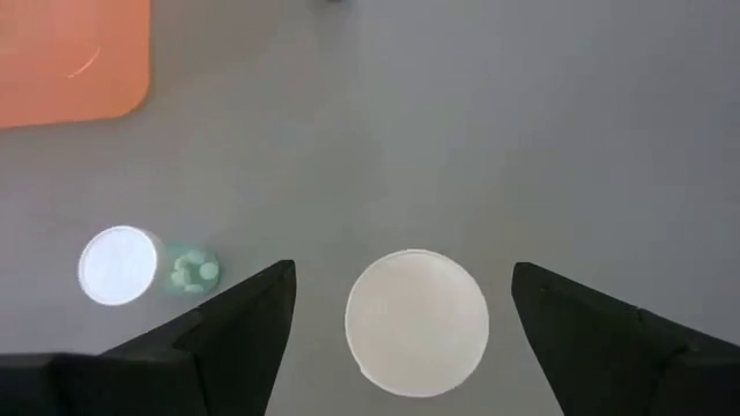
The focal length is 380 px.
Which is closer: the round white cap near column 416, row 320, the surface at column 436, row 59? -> The round white cap near column 416, row 320 is closer to the camera.
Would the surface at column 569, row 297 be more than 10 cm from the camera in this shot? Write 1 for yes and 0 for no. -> 0
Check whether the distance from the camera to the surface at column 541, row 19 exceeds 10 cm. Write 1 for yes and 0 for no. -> 1
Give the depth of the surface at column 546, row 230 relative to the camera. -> I'd say 18.9 cm.
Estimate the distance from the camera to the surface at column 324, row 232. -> I'd say 18.8 cm.
